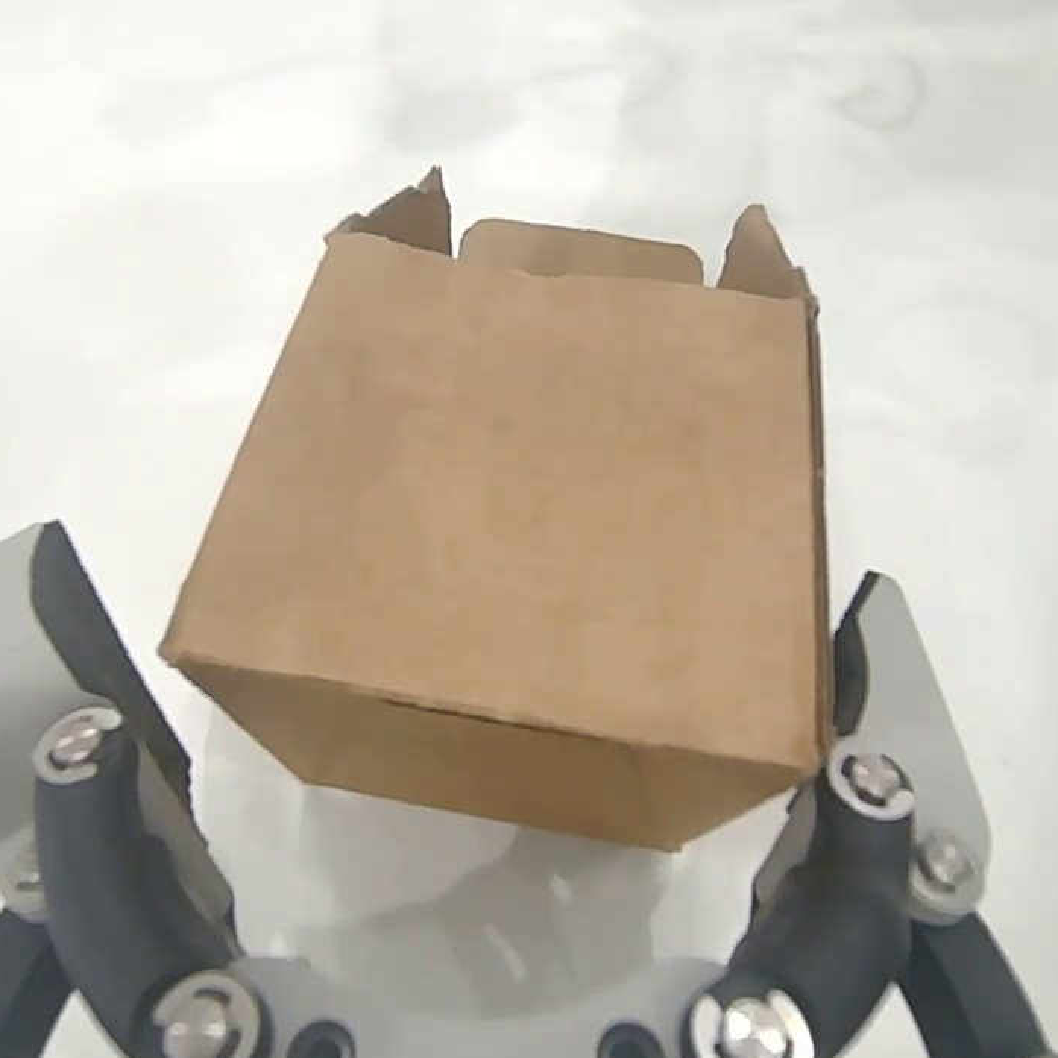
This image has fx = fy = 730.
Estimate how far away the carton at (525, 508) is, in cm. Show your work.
True span: about 8.5 cm
Edges: (228, 475), (825, 543)
Span in the image = sqrt((825 - 228)^2 + (543 - 475)^2) = 601 px
Depth = focal length * true span / span in the image = 730 * 8.5 / 601 = 10.3 cm
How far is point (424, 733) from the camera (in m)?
0.10
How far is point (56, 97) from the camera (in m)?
0.29
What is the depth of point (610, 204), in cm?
25.8
